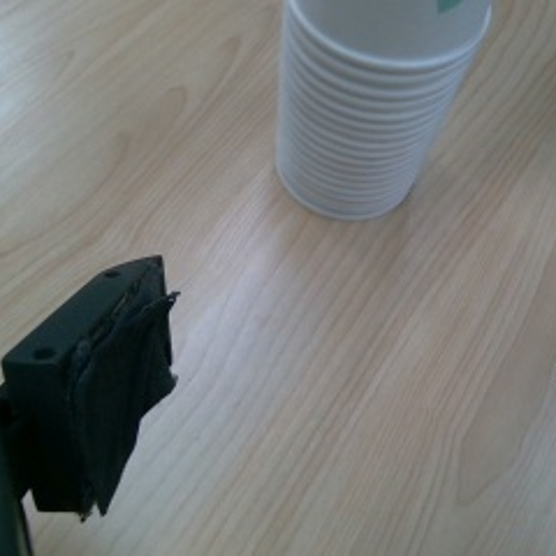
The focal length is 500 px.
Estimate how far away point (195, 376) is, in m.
0.207
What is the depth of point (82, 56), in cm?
27.3
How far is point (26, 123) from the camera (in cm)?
25.1
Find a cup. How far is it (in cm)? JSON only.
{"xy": [378, 54], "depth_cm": 16.0}
